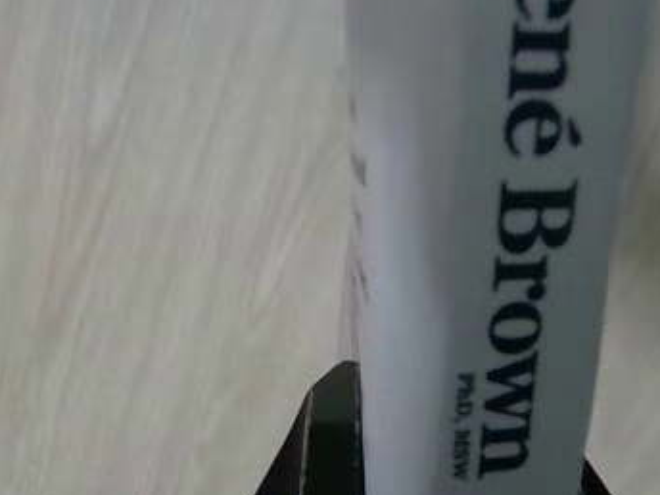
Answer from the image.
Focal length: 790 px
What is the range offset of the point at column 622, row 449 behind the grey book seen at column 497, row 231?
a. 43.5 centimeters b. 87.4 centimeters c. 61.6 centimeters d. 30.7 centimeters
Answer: a.
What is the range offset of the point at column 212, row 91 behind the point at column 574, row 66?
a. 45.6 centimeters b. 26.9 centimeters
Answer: a.
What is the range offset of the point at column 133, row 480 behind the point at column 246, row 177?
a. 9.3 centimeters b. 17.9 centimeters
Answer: a.
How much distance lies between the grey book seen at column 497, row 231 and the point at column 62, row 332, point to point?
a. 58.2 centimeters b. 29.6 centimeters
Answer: a.
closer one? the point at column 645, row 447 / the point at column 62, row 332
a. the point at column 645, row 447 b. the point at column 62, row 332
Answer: a.
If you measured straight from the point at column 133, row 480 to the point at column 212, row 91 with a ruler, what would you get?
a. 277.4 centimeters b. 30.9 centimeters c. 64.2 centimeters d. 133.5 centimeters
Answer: b.
